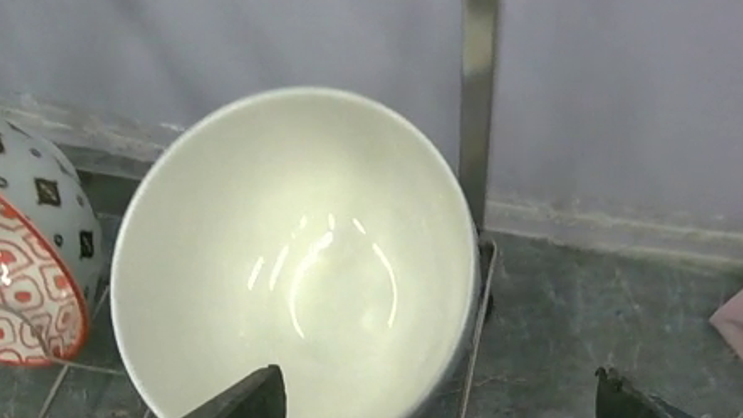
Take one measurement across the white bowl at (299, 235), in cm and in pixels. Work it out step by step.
Real size ≈ 12.0 cm
Edges: (129, 205), (465, 341)
Apparent size = √((465 − 129)² + (341 − 205)²) = 362 px
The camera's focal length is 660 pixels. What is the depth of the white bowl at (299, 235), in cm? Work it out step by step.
Distance = focal length × real size ÷ apparent size = 660 × 12.0 ÷ 362 = 21.9 cm
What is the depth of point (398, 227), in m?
0.221
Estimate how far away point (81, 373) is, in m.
0.305
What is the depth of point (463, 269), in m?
0.199
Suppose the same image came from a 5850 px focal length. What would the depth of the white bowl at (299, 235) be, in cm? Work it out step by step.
Distance = focal length × real size ÷ apparent size = 5850 × 12.0 ÷ 362 = 193.9 cm
